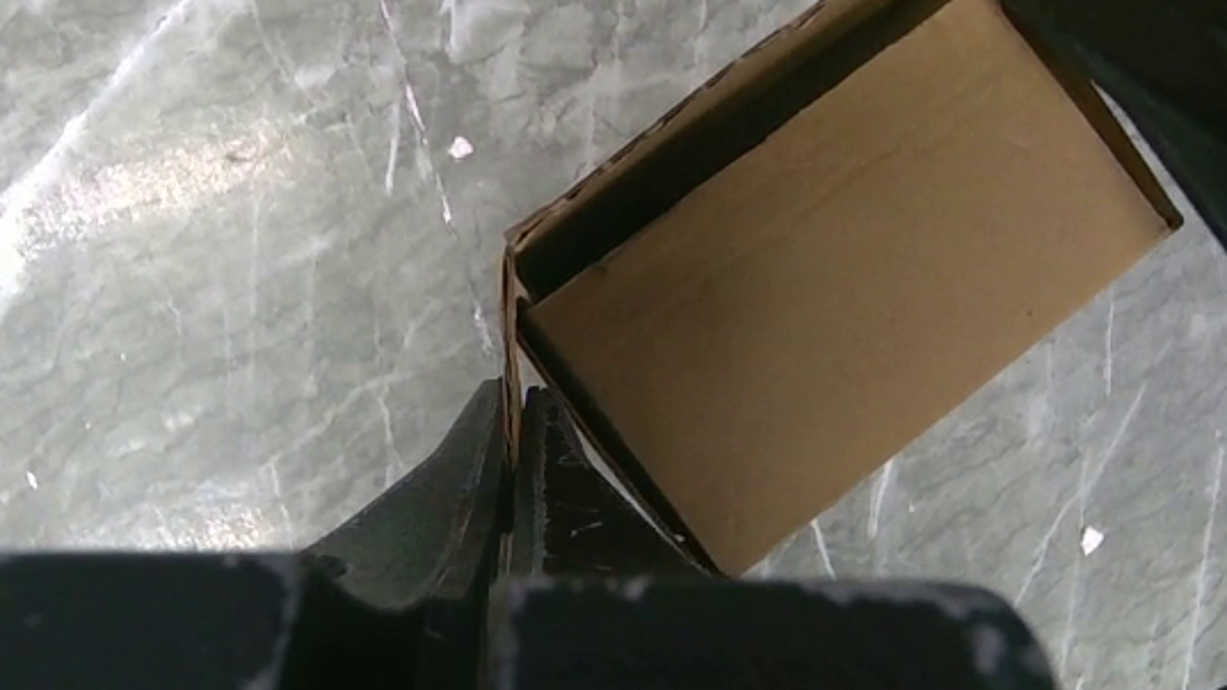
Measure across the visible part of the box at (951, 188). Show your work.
True size ~ 7.2 cm
Endpoints: (813, 8), (1055, 324)
Size in pixels = sqrt((1055 - 813)**2 + (324 - 8)**2) = 398 px
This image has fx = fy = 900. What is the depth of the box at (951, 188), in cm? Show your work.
Distance from the camera = focal length * true size / size in pixels = 900 * 7.2 / 398 = 16.3 cm
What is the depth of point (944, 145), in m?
0.160
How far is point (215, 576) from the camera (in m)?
0.034
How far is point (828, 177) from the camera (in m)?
0.160
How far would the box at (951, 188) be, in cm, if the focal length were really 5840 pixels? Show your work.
Distance from the camera = focal length * true size / size in pixels = 5840 * 7.2 / 398 = 105.6 cm
